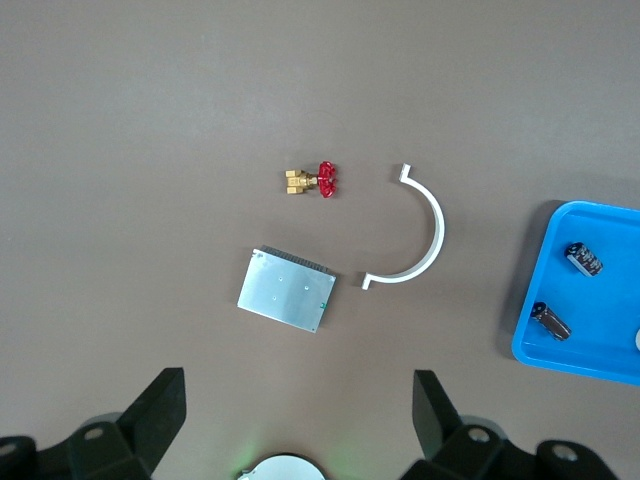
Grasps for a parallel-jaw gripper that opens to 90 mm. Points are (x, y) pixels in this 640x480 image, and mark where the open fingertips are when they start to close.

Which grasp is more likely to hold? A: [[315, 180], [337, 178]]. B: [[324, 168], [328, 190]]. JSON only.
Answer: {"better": "A", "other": "too_narrow"}

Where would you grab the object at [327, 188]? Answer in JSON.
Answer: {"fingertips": [[312, 180], [340, 179]]}

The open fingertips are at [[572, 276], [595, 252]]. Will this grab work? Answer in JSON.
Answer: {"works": true}

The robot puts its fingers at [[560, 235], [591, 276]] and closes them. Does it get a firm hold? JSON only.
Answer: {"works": true}

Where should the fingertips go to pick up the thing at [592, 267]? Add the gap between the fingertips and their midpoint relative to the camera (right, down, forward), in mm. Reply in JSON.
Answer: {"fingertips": [[562, 267], [588, 244]], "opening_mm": 49, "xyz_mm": [383, 18, 583]}

